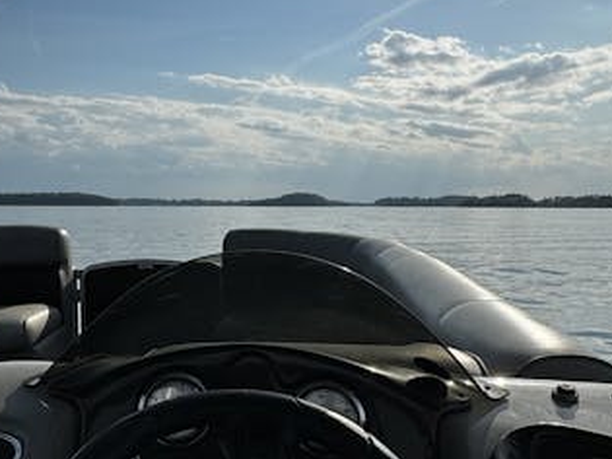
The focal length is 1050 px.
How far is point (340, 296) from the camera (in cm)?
134.3
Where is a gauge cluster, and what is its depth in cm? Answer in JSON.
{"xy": [261, 374], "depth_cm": 108.5}
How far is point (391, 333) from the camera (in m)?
1.295
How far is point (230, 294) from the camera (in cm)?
137.9
